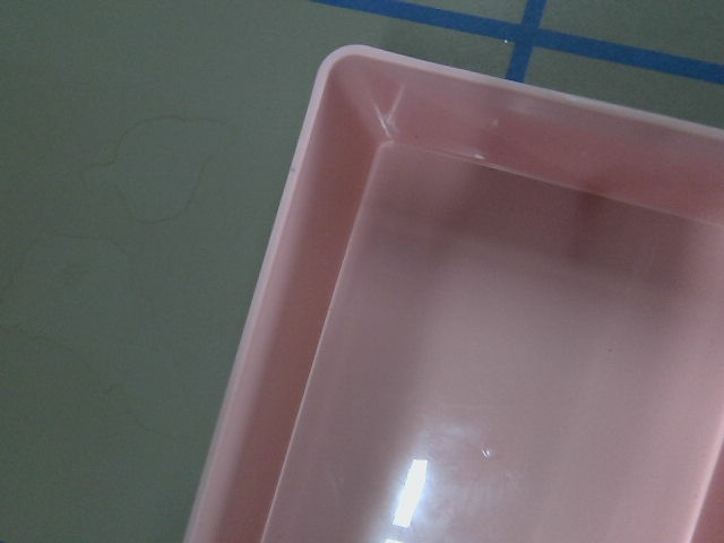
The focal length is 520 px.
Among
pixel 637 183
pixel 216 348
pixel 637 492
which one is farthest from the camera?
pixel 216 348

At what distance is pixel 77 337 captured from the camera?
339mm

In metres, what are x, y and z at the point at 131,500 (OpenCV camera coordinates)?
(-0.147, 0.147, 0.332)

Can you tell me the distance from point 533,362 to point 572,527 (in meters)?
0.092

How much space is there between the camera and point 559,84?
0.954 ft

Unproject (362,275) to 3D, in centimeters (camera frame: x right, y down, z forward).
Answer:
(0.0, 0.3, 30.6)

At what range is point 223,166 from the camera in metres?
0.323

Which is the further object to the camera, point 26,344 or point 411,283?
point 26,344

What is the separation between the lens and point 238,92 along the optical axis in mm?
322

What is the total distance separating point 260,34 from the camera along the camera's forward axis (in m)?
0.320

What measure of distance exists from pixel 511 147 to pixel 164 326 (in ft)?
0.760

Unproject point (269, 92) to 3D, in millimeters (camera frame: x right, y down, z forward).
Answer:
(-57, -108, 318)

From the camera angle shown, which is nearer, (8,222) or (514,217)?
(514,217)

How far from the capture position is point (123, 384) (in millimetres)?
334

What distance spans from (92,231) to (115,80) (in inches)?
3.86

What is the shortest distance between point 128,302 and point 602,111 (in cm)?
28.8

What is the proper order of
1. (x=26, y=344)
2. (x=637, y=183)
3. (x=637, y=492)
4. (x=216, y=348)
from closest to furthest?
(x=637, y=183) → (x=637, y=492) → (x=216, y=348) → (x=26, y=344)

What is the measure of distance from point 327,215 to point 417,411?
0.126m

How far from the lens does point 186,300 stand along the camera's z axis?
327mm

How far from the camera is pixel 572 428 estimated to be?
28.6 cm

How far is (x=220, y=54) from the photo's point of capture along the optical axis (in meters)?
0.324

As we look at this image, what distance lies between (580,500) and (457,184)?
7.33 inches

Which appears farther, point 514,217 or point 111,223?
point 111,223
